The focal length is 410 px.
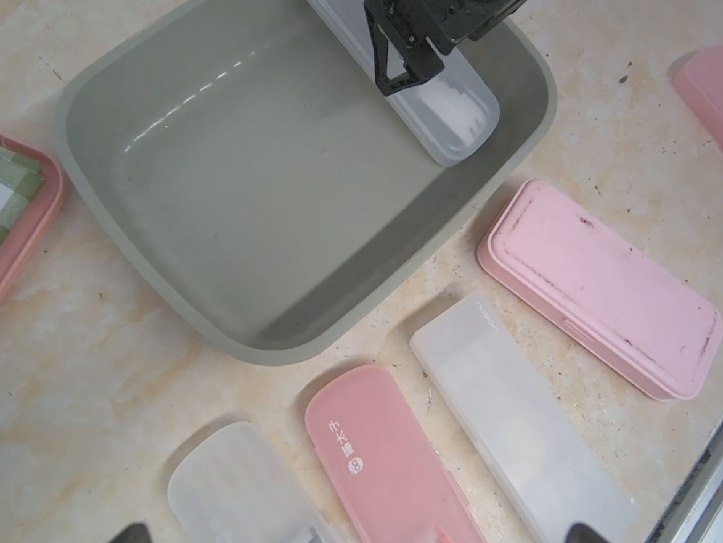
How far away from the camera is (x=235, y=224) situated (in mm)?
335

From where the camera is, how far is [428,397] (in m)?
0.326

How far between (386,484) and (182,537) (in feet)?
0.476

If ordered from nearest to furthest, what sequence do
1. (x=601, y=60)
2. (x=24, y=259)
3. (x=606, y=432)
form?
(x=24, y=259) → (x=606, y=432) → (x=601, y=60)

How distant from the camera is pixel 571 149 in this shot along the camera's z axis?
418 millimetres

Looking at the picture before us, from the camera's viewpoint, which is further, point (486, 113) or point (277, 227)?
point (486, 113)

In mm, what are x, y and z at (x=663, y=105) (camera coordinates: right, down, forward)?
(312, -160, 455)

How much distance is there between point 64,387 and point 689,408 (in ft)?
1.631

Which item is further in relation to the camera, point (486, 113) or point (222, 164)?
point (486, 113)

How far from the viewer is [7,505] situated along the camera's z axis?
0.256 meters

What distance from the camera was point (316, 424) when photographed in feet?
0.970

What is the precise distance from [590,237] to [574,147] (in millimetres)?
107

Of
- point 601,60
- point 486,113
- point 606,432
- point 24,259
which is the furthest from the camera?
point 601,60

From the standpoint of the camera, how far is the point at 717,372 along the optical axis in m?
0.372

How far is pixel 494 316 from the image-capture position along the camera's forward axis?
0.332m

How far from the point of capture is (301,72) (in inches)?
15.30

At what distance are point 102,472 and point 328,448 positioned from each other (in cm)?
15.7

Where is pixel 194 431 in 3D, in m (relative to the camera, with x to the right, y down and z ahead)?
(-0.122, 0.110, 0.290)

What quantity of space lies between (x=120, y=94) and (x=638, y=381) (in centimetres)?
46.5

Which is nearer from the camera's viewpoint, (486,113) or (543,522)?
(543,522)

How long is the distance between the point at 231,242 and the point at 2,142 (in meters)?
0.191

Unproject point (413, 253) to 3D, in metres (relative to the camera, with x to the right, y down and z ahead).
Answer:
(0.036, -0.011, 0.298)

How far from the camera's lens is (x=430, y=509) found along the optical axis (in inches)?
11.59
